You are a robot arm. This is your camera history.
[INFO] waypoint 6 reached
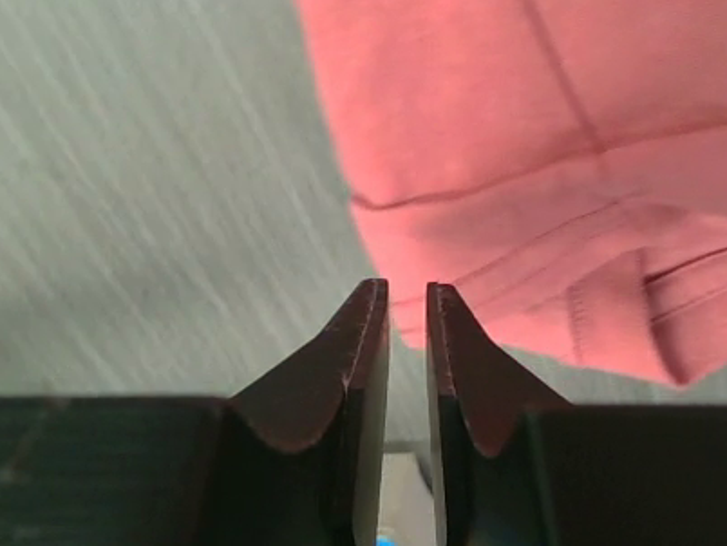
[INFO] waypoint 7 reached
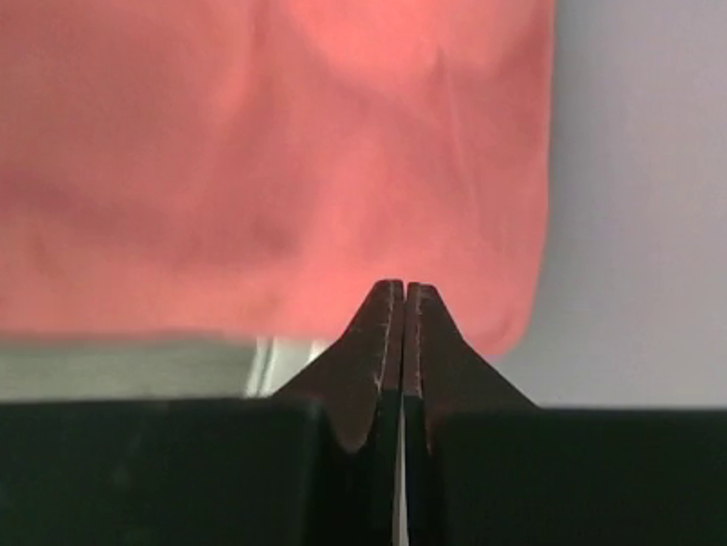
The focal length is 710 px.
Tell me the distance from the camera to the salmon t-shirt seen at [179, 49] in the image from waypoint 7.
About 19.2 cm.

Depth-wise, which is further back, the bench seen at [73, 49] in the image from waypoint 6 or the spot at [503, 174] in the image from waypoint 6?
The bench seen at [73, 49] in the image from waypoint 6.

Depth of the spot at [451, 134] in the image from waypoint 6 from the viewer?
About 16.7 cm.

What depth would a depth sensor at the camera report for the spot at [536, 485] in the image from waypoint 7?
About 3.3 cm.

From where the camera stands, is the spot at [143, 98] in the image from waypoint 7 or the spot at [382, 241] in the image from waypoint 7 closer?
The spot at [143, 98] in the image from waypoint 7.

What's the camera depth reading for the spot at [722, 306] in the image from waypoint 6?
About 17.3 cm.

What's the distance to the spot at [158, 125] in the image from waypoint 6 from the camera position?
About 20.9 cm.

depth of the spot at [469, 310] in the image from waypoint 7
About 28.0 cm.

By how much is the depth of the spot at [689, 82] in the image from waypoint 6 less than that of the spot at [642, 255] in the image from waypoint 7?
14.0 cm.

